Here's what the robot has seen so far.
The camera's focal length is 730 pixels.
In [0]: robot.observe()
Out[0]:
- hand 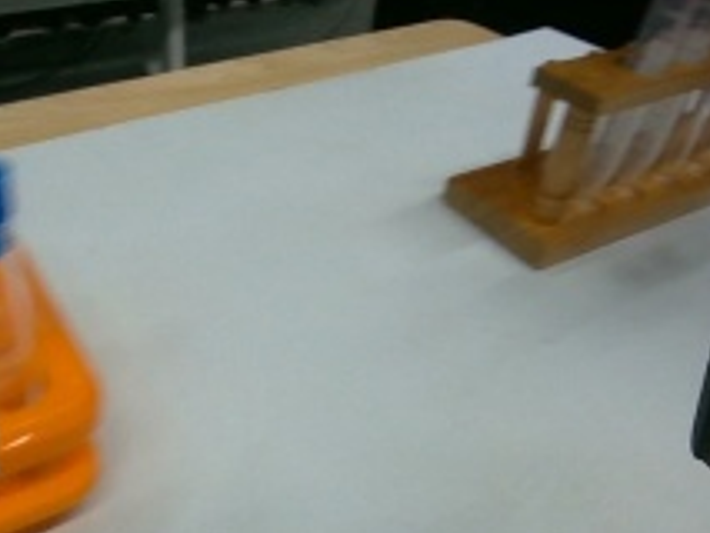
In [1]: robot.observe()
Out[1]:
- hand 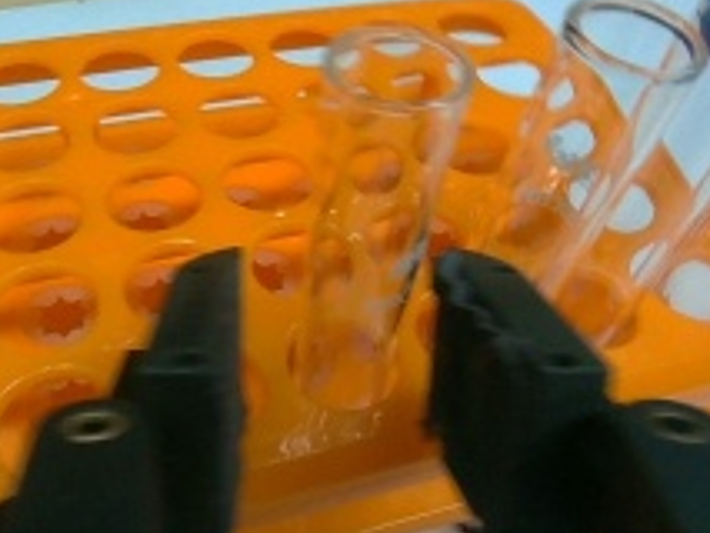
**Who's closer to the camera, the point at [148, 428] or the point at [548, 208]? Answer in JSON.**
{"result": "point at [148, 428]"}

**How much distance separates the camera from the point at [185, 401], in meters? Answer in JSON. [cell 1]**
{"result_m": 0.072}

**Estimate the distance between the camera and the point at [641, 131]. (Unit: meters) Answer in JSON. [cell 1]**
{"result_m": 0.087}

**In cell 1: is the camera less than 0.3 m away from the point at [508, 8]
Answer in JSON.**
{"result": true}

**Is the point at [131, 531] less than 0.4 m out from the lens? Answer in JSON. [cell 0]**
{"result": true}

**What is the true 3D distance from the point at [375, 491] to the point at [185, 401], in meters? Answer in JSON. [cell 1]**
{"result_m": 0.052}

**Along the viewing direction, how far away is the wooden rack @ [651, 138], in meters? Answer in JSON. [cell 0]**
{"result_m": 0.362}

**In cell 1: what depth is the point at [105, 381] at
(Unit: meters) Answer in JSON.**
{"result_m": 0.109}

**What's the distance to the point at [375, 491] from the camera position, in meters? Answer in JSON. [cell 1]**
{"result_m": 0.114}

